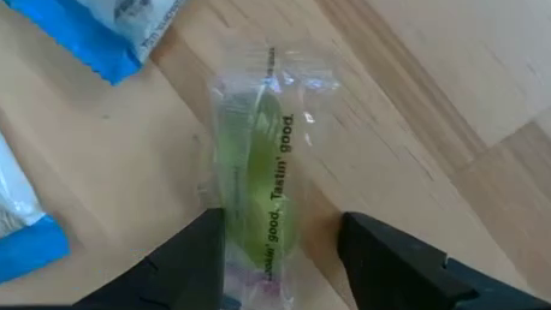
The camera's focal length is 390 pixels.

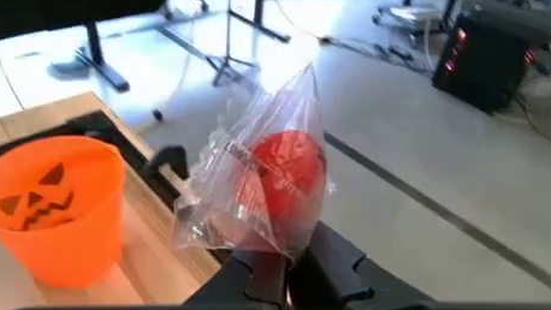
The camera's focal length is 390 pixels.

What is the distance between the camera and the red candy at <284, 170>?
88mm, roughly.
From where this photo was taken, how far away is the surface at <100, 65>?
Close to 2551mm.
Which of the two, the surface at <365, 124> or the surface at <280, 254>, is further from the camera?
It's the surface at <365, 124>.
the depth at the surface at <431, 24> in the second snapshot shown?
3344mm.
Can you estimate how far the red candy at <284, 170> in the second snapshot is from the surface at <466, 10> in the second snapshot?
I'd say 2892mm.
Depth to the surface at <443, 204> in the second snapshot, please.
I'd say 1883mm.
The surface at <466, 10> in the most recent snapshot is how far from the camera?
I'd estimate 2547mm.
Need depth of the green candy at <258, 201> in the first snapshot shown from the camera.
Maybe 105mm.
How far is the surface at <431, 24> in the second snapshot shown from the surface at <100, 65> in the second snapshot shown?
Straight line: 2645mm.
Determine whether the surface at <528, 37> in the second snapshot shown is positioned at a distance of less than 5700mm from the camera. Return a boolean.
true
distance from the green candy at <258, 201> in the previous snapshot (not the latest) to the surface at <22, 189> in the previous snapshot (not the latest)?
Looks like 68mm.
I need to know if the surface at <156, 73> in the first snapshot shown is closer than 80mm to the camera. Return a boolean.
false
